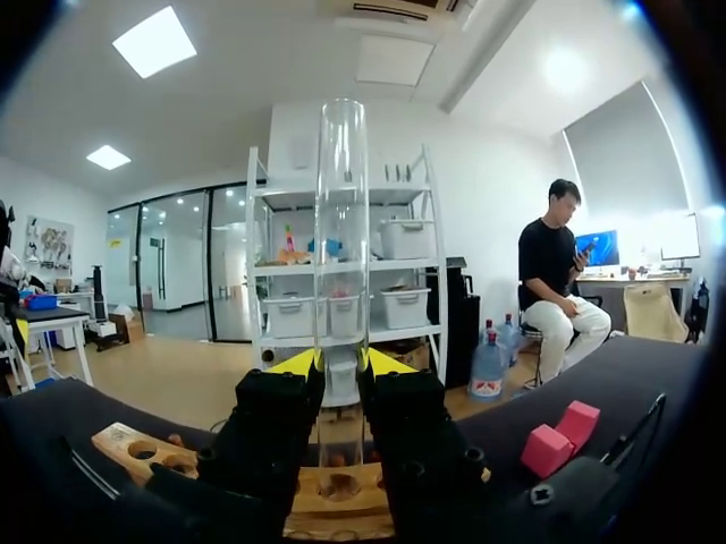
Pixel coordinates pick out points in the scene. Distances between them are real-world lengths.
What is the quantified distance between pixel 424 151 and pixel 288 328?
54.01 inches

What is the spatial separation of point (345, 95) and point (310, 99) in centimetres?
33.5

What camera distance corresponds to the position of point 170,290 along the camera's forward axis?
10.538 feet

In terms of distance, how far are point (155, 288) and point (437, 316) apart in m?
4.361

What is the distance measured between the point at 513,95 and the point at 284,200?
2.322 m

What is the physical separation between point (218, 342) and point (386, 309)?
2.704 metres

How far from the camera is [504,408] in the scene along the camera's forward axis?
0.722ft

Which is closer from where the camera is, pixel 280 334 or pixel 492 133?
pixel 280 334

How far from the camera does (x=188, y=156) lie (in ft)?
8.362

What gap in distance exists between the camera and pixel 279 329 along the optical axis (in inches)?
50.58

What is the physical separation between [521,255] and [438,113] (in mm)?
1633

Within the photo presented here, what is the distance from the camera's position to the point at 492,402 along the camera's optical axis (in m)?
1.190

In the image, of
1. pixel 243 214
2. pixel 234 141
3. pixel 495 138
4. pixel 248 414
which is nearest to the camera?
pixel 248 414

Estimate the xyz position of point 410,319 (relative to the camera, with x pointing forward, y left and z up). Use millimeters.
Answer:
(1378, -369, -331)

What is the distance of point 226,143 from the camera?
8.033 ft

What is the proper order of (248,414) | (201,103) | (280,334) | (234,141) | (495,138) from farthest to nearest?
(234,141) > (495,138) > (201,103) > (280,334) > (248,414)

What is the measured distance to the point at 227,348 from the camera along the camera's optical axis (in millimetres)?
2691

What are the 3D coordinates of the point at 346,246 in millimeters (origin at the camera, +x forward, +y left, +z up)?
(100, 1, 7)

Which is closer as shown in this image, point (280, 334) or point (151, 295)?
point (280, 334)

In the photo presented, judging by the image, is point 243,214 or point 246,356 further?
point 243,214

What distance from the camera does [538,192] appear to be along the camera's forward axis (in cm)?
191.2

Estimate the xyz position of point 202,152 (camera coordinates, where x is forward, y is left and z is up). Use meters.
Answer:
(2.531, 1.953, 1.495)

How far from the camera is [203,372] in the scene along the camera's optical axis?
6.213 feet
